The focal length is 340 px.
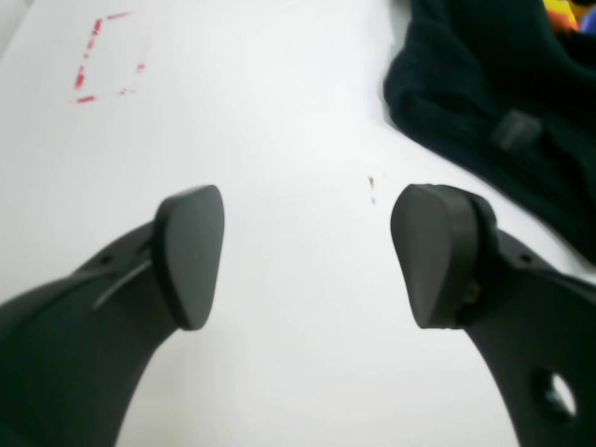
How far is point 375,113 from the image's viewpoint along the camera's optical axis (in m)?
0.270

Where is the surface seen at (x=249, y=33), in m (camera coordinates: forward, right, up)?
(0.366, -0.051, 0.203)

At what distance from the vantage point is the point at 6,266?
11.85 inches

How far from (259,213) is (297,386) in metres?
0.122

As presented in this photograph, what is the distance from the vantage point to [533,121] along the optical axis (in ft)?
0.678

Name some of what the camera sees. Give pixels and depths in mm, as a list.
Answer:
- T-shirt [570,124]: 211 mm

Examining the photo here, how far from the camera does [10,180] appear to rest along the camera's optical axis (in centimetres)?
35.3

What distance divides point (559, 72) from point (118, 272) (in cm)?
27.8

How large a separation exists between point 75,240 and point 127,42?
10.29 inches

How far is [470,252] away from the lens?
0.072m

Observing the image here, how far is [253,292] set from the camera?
0.228 m

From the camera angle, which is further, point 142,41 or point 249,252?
point 142,41

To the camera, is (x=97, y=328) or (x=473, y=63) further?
(x=473, y=63)

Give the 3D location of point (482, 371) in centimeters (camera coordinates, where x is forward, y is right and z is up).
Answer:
(16.9, 9.7, -7.8)

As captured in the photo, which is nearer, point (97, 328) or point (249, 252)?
point (97, 328)

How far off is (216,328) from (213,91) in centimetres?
22.9

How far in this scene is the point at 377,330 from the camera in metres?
0.194

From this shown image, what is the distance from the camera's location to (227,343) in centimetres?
21.7
